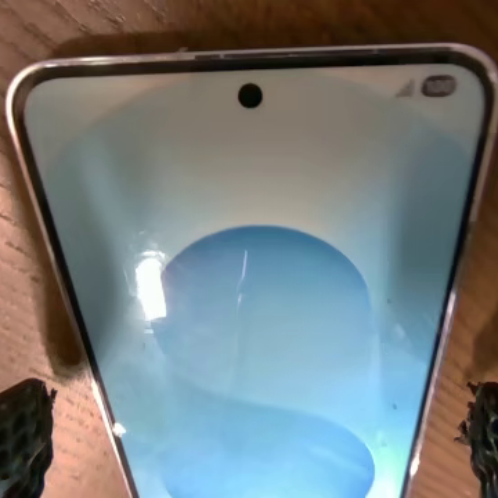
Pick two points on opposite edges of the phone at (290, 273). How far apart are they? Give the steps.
Actual span ≈ 7.7 cm
Endpoints: (58, 279), (455, 269)
Span in the image = √((455 - 58)² + (279 - 269)²) = 397 px
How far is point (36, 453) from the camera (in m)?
0.099
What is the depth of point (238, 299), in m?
0.086
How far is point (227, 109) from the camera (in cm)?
7.1
